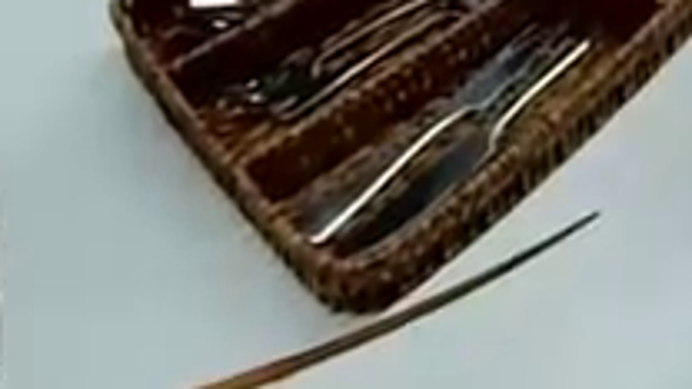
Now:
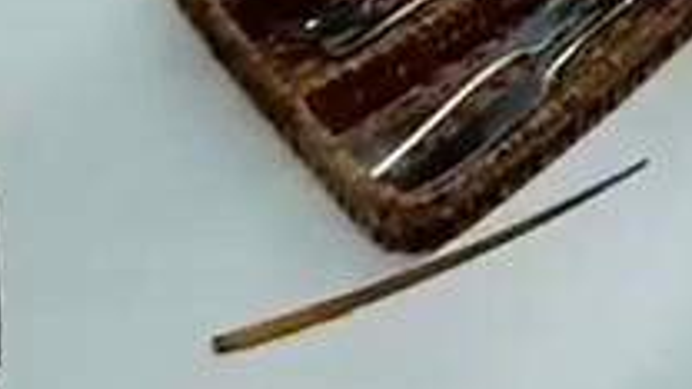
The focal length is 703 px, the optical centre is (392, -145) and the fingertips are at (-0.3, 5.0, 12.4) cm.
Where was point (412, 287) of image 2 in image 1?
[359, 348]
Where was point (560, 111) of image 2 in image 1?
[500, 171]
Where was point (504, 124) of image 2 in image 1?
[449, 185]
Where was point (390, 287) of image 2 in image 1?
[338, 348]
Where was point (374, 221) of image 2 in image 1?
[316, 285]
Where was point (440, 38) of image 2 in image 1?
[386, 98]
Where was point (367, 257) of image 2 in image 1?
[314, 320]
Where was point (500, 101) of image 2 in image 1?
[448, 159]
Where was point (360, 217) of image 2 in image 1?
[306, 281]
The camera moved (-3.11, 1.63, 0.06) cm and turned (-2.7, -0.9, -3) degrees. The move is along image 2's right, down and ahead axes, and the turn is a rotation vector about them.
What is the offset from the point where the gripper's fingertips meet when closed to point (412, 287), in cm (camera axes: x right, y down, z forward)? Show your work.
Match in image 1: (359, 348)
Lens distortion: too large to triangulate
Depth by eye ~ 27.5 cm
Right of the camera ~ 0.9 cm
Down from the camera ~ 19.6 cm
Offset = (right, down, depth) - fingertips = (0.9, 19.6, 27.5) - (-0.3, 5.0, 12.4) = (1.2, 14.6, 15.1) cm
If I closed now, would that point be between the fingertips? no
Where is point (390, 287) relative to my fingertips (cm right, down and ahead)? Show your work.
Match in image 1: (338, 348)
Lens distortion: too large to triangulate
Depth by eye ~ 27.4 cm
Right of the camera ~ -0.1 cm
Down from the camera ~ 19.5 cm
Offset = (right, down, depth) - fingertips = (-0.1, 19.5, 27.4) - (-0.3, 5.0, 12.4) = (0.2, 14.5, 15.0) cm
If I closed now, would that point be between the fingertips? no
